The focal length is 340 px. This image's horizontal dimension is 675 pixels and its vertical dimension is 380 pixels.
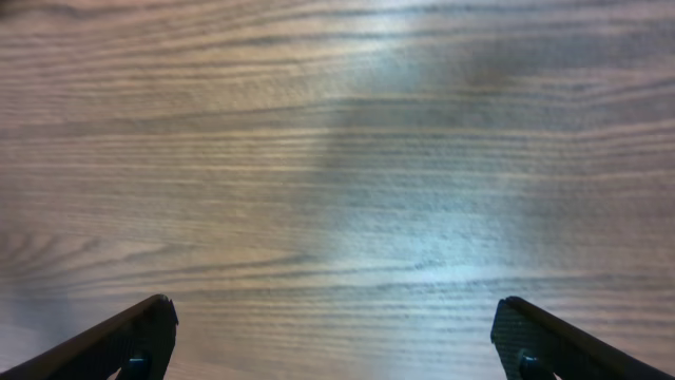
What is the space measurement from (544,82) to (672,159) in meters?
0.060

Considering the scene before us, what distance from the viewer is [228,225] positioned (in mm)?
221

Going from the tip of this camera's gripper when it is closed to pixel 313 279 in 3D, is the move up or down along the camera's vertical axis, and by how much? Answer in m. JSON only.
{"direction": "down", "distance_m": 0.023}

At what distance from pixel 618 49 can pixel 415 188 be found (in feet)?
0.319

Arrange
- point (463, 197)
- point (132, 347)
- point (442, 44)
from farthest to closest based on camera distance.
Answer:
1. point (463, 197)
2. point (442, 44)
3. point (132, 347)

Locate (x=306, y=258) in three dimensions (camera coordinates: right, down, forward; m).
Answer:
(-0.018, 0.043, 0.214)

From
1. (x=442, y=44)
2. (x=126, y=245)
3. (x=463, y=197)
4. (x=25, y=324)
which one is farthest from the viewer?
(x=25, y=324)

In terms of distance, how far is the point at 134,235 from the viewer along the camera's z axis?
0.252m

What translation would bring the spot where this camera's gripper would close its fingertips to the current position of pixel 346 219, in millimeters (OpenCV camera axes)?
(7, -18, 99)

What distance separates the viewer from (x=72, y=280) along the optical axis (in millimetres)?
300

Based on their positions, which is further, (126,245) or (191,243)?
(126,245)

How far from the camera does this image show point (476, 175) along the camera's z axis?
16.4 cm

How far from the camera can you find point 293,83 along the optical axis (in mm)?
171

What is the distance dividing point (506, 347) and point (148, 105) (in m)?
0.213

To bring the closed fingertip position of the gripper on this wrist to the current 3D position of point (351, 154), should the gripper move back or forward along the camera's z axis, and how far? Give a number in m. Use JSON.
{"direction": "forward", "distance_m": 0.083}

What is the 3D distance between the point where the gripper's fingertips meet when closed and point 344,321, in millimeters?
142

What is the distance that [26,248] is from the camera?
30.1 centimetres

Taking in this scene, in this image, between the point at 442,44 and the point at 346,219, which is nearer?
the point at 442,44

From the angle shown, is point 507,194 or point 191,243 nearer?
point 507,194

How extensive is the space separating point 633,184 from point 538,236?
4.4cm

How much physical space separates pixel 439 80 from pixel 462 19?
25 mm

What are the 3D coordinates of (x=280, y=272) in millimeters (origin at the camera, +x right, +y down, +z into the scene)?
(-36, 55, 225)

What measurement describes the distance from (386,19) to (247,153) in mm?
102

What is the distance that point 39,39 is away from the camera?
206 millimetres

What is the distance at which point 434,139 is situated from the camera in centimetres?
16.3

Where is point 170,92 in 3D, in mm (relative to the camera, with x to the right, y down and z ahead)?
(-94, -55, 194)

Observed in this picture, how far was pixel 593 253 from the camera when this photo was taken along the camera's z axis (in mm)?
162
